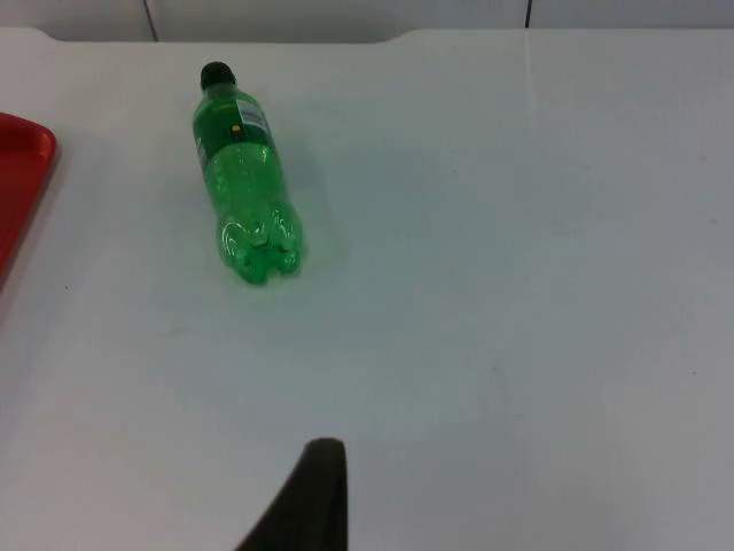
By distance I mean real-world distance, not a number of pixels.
[INFO] straight-line distance the point at (x=268, y=239) to the point at (x=198, y=96): 0.258 m
[INFO] the point at (x=198, y=96) compared to the point at (x=615, y=479), nearer: The point at (x=615, y=479)
[INFO] farther one between the point at (x=210, y=180) and the point at (x=335, y=476): The point at (x=210, y=180)
[INFO] measured depth of the point at (x=268, y=239): 0.484 m
